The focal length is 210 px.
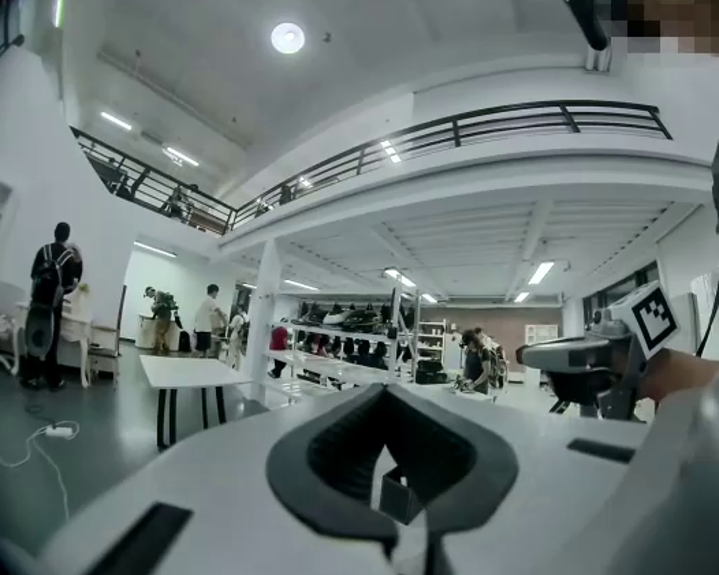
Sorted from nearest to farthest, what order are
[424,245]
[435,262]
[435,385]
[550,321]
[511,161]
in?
[511,161]
[435,385]
[424,245]
[435,262]
[550,321]

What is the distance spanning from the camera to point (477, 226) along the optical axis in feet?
7.771

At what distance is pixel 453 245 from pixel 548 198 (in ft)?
5.854

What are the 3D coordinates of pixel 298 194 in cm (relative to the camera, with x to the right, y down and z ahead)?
(-111.7, -166.4, 349.8)

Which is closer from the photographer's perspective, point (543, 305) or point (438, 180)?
point (438, 180)

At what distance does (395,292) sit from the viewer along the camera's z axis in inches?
69.24

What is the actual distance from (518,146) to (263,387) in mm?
4041

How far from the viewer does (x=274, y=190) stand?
3901mm

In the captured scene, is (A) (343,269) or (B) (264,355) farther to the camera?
(A) (343,269)

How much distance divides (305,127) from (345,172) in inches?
89.35

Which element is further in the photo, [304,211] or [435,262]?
[435,262]

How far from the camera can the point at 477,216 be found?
2155 millimetres

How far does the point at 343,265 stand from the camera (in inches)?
190.80

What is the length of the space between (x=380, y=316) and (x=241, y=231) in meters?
3.207

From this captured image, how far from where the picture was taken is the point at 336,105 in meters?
3.257

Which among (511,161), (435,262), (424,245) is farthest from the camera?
(435,262)

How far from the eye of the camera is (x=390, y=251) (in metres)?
3.648

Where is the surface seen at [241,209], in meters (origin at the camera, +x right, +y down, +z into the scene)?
(-2.976, -1.915, 4.677)

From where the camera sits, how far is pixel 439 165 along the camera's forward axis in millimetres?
1589

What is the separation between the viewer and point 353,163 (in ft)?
9.089

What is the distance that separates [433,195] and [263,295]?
8.231 feet

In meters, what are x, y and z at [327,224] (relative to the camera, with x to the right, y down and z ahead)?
(-0.391, -0.750, 2.407)

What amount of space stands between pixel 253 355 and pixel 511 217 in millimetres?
3802
